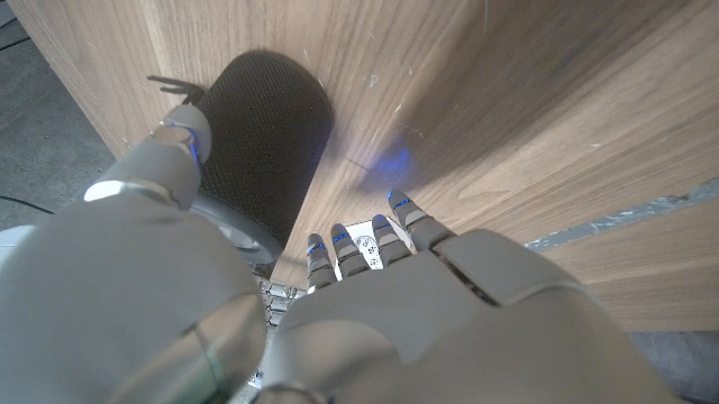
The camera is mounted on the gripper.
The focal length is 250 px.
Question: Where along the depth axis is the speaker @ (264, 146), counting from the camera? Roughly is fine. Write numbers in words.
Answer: One hundred thirty-five millimetres.

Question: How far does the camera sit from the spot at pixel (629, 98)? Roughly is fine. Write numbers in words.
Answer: One hundred twenty-six millimetres.

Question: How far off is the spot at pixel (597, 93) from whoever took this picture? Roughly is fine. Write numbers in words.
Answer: One hundred twenty-eight millimetres.

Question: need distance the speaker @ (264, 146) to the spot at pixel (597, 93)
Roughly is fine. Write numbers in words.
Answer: One hundred seventy-three millimetres.

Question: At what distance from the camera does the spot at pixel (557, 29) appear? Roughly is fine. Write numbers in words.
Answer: One hundred twelve millimetres.

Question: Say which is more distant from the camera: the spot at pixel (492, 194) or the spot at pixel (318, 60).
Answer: The spot at pixel (492, 194).

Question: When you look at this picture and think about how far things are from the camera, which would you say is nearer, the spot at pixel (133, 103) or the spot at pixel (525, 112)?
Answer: The spot at pixel (525, 112).

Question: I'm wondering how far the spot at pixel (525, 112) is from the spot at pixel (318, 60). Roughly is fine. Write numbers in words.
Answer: One hundred twenty-six millimetres.

